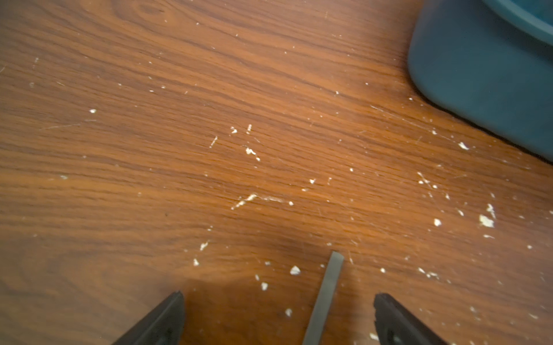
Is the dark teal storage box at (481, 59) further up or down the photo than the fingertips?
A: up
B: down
A
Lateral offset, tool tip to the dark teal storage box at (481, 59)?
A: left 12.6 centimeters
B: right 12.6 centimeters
B
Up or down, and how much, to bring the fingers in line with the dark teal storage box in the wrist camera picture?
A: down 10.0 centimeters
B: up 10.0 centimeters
B
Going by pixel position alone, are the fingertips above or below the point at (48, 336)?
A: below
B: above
B
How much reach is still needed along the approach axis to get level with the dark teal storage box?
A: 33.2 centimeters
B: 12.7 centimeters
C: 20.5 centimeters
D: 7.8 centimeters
D
